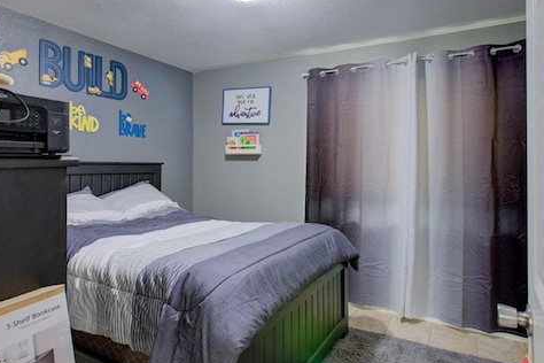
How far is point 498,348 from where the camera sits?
2.43m

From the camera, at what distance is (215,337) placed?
1.35 metres

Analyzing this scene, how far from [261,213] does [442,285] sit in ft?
6.03

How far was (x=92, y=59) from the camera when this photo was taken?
3.03 m

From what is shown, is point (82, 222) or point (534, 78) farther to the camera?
point (82, 222)

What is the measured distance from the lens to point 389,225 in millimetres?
2985

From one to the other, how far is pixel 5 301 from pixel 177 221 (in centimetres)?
210

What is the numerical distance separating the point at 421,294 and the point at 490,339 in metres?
0.53

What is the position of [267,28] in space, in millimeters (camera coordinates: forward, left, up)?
(2736, 32, 1247)

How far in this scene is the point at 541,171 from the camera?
2.25 feet

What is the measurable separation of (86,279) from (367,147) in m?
2.30

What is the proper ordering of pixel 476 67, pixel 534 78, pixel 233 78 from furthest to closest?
1. pixel 233 78
2. pixel 476 67
3. pixel 534 78

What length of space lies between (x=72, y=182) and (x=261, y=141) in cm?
178

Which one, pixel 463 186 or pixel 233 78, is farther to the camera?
pixel 233 78

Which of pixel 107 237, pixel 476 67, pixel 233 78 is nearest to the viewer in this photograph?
pixel 107 237

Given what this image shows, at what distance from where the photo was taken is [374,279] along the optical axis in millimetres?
3055

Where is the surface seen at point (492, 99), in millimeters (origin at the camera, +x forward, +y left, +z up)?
(2497, -1636, 610)

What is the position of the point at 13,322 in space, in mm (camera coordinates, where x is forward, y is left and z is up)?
(730, 526, -284)

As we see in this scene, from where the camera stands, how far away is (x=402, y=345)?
2467 mm

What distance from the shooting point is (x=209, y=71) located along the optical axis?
4013mm

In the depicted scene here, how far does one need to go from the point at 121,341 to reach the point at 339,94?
8.14 ft

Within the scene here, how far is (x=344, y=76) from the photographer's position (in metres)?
3.07

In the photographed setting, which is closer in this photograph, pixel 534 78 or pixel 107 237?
pixel 534 78
